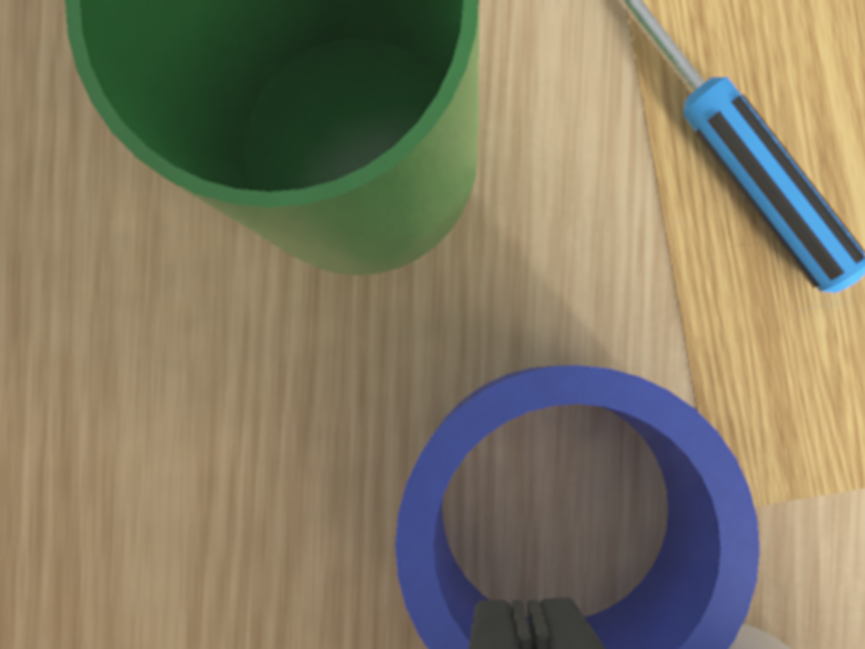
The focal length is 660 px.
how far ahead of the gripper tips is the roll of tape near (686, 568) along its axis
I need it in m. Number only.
0.074
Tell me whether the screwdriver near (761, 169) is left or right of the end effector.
right
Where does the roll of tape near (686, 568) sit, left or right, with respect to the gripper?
right
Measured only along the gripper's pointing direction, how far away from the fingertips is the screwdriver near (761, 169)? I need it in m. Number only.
0.082
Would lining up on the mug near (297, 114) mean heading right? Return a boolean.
false
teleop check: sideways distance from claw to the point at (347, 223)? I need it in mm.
left by 38
